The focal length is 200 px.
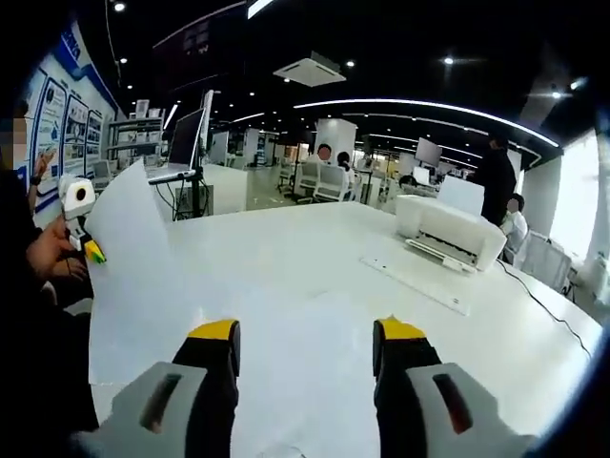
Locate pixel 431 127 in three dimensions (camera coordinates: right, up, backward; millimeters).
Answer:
(3414, 2850, -4138)

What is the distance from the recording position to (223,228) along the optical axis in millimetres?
550

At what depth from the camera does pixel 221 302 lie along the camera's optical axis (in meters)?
0.278

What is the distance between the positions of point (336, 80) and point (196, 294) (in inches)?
145.75

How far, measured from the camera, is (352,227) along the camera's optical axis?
714 millimetres

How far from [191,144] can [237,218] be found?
0.341 m

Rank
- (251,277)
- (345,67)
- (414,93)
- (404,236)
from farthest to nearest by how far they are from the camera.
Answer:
1. (414,93)
2. (345,67)
3. (404,236)
4. (251,277)

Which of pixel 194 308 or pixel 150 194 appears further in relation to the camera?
pixel 194 308

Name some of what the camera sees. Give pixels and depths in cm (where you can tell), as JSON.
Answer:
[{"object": "white printer", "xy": [448, 229], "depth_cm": 55.2}, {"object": "cable", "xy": [542, 306]}, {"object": "flat tray", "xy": [415, 281], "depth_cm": 40.2}, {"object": "white table", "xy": [286, 253], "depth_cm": 46.8}]

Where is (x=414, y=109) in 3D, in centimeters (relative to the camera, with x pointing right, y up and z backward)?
(257.4, 292.0, -360.9)

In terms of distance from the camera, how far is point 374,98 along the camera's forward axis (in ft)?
11.294

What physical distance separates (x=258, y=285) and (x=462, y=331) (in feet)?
1.262

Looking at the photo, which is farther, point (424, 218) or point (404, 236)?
point (404, 236)

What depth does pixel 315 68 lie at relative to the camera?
2323 millimetres

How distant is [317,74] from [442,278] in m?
3.463

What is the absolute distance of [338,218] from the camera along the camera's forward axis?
80.4cm

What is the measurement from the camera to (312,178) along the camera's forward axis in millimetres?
3412

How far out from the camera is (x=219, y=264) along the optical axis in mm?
375
